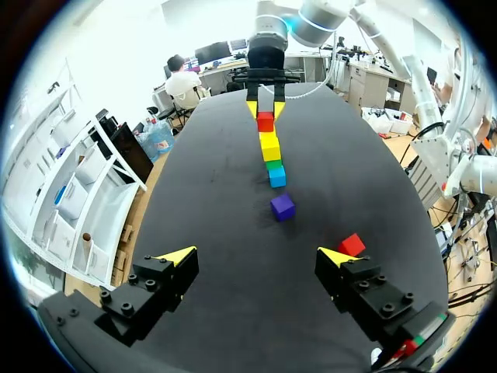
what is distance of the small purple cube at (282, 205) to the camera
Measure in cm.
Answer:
26.8 cm
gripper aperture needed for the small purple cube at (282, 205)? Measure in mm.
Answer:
36 mm
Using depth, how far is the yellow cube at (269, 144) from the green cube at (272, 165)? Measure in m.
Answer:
0.047 m
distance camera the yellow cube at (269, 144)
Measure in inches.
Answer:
10.9 in
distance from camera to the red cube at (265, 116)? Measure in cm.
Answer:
28.1 cm
